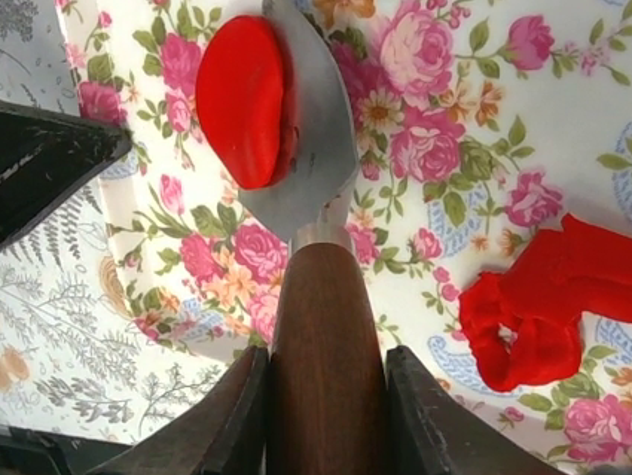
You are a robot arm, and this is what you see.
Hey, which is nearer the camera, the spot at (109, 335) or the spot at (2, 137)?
spot at (2, 137)
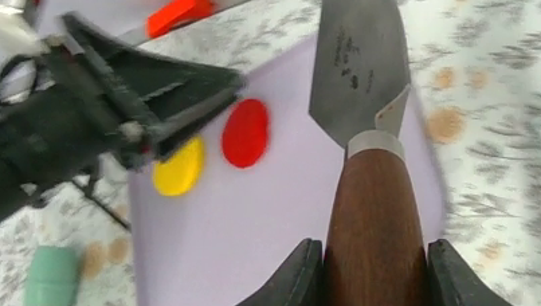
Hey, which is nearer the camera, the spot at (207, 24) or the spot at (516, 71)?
spot at (516, 71)
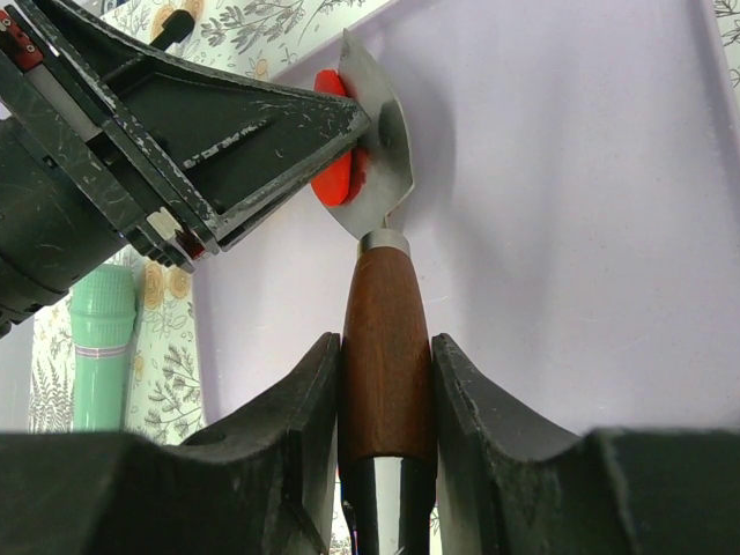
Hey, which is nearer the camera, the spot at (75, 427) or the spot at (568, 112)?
spot at (568, 112)
